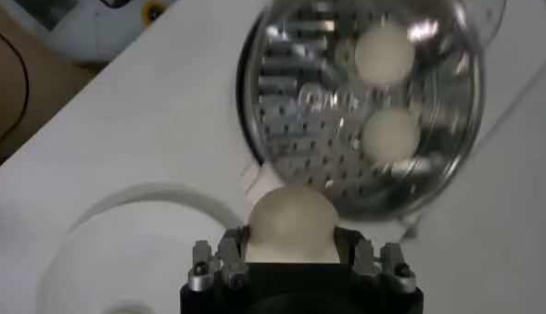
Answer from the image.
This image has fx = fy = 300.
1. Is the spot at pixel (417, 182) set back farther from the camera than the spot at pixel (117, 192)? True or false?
false
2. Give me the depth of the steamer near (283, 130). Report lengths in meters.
roughly 0.385 metres
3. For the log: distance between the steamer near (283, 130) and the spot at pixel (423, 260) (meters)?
roughly 0.461 metres
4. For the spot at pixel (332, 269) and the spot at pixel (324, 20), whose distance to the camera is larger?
the spot at pixel (324, 20)
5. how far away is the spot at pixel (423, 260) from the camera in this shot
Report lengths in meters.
roughly 0.626 metres
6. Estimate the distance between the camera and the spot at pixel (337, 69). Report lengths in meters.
roughly 0.398 metres
